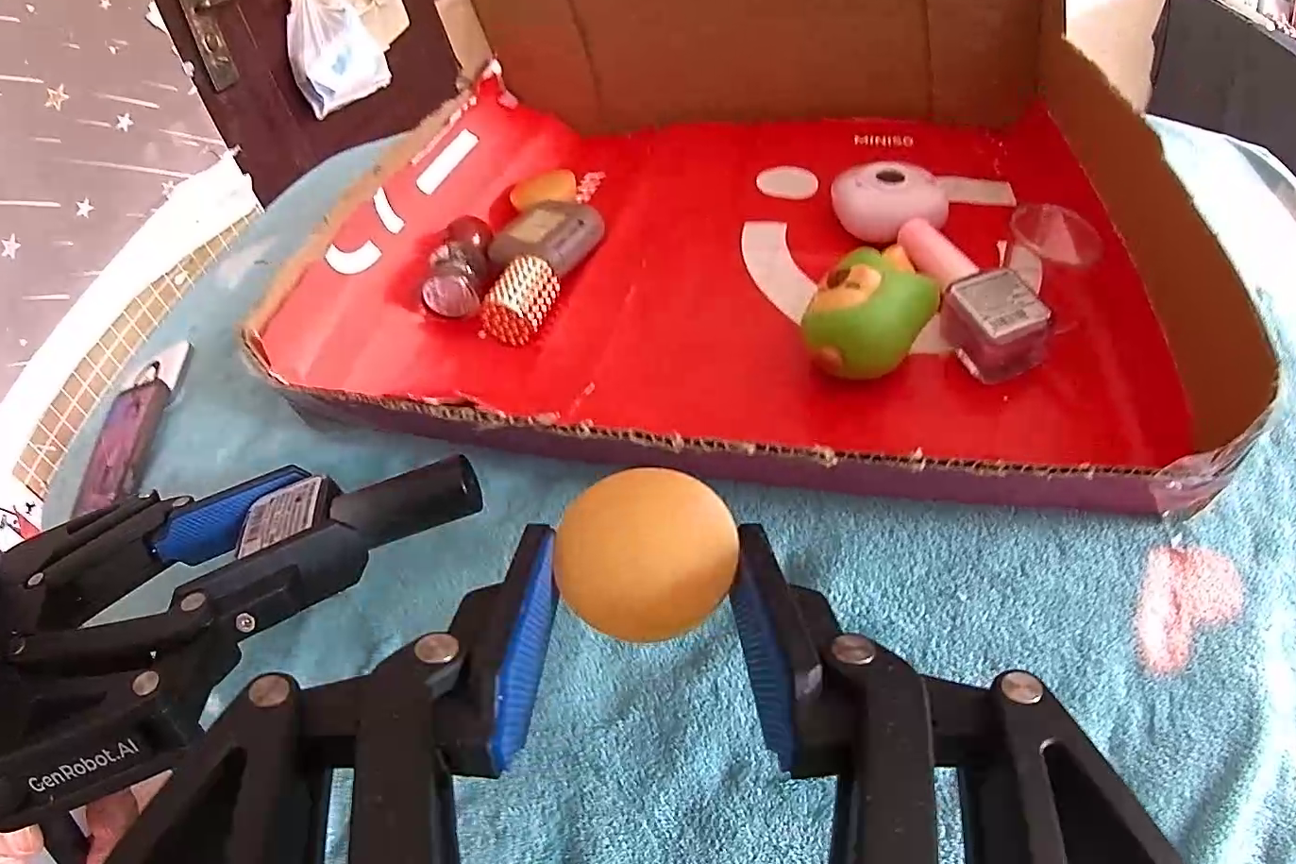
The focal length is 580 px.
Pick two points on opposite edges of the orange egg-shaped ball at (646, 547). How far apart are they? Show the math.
Physical span ≈ 3.5 cm
Edge pixels: (642, 644), (651, 468)
Span in the image = √((651 − 642)² + (644 − 468)²) = 176 px
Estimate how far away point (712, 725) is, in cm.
13.2
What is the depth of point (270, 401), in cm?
27.6
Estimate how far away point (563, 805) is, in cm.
12.5
